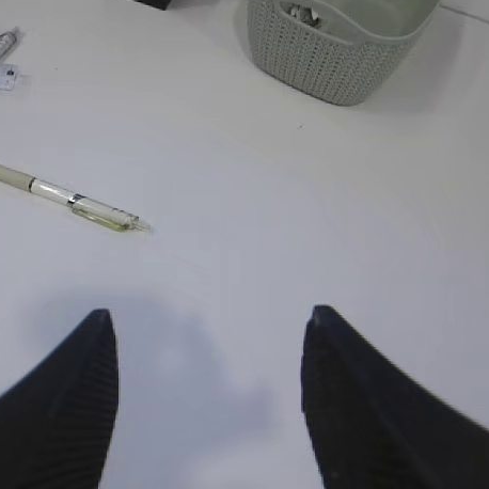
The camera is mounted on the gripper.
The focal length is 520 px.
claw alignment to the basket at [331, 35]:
right by 10.6cm, then up by 2.8cm
